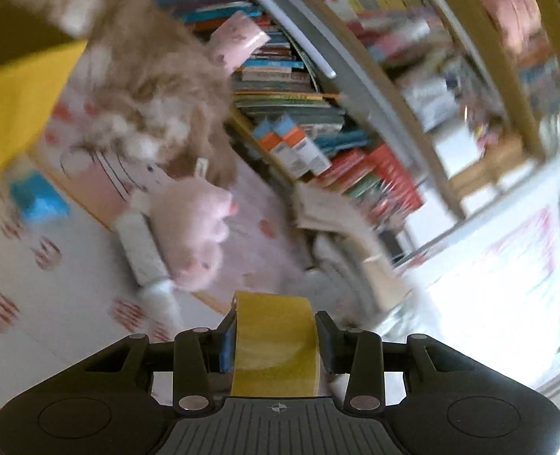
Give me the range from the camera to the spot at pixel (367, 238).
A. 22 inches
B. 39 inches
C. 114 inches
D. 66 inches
A
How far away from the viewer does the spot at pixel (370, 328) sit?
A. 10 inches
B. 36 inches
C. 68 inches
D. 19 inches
D
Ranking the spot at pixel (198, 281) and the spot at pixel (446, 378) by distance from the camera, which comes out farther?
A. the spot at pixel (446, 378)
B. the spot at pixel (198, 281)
B
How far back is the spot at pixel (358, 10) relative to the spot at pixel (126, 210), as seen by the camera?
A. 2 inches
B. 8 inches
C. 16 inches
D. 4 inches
B
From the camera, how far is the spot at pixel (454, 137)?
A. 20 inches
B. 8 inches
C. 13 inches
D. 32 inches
A
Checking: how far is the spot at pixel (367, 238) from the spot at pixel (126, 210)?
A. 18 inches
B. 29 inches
A
